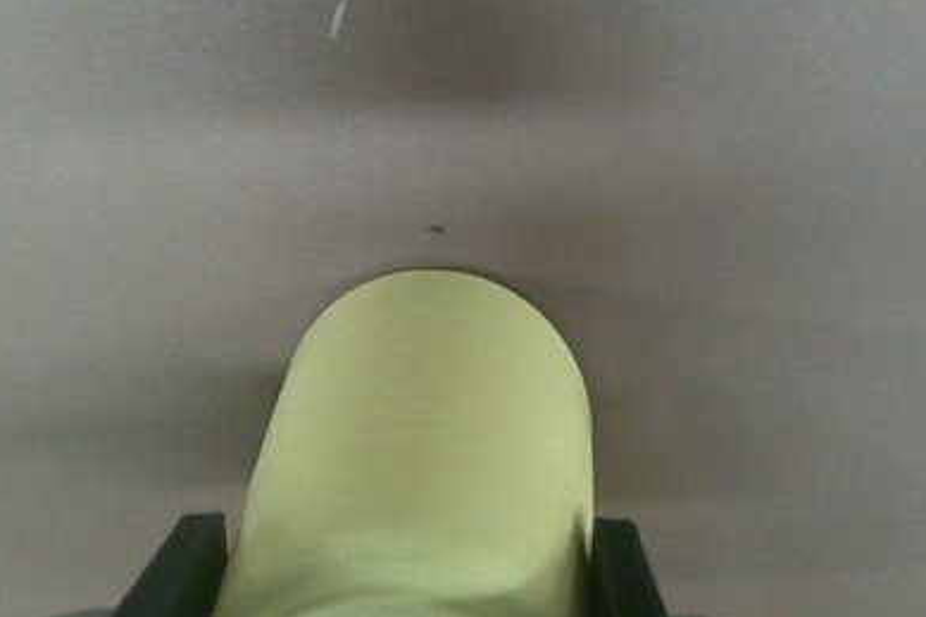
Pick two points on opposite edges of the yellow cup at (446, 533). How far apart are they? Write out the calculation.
Real size ≈ 5.4 cm
Endpoints: (240, 531), (588, 535)
Size in the image = sqrt((588 - 240)^2 + (535 - 531)^2) = 348 px
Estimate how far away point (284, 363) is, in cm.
20.5
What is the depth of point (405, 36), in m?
0.186
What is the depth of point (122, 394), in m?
0.208
